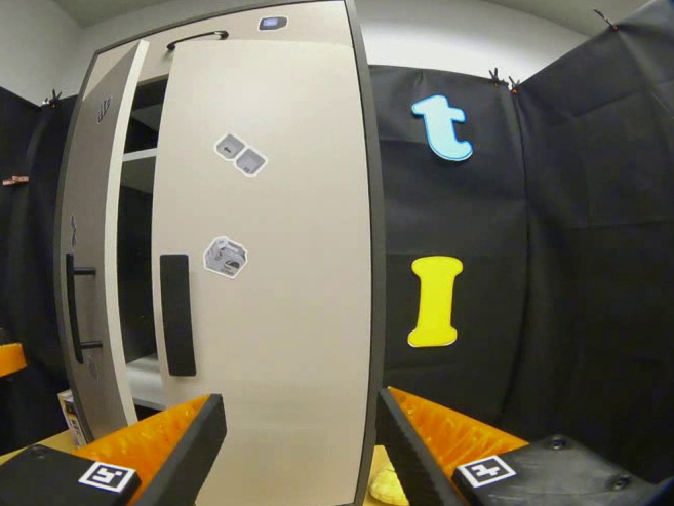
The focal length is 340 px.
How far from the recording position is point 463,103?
1.14m

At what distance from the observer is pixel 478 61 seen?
1226 millimetres

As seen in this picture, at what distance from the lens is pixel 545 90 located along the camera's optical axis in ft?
3.00

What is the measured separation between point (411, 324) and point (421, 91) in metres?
1.01

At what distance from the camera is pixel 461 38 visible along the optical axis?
4.051ft

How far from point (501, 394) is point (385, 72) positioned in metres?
1.54

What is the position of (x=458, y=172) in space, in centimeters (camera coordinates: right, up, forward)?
(45.6, 33.0, 113.1)

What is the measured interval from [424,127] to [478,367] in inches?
41.34

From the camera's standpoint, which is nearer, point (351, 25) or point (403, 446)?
point (403, 446)

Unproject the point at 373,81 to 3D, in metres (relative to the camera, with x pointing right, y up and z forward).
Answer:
(0.167, 0.755, 1.123)

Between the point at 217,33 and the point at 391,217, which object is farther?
the point at 391,217

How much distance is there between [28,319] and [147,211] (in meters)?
0.68

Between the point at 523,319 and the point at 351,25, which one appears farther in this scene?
the point at 523,319

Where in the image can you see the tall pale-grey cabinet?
[250,281]

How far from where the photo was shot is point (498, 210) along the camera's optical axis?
112.6 cm

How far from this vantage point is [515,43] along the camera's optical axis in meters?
1.29

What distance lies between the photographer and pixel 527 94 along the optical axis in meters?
1.04

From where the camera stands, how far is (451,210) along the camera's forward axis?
3.704ft
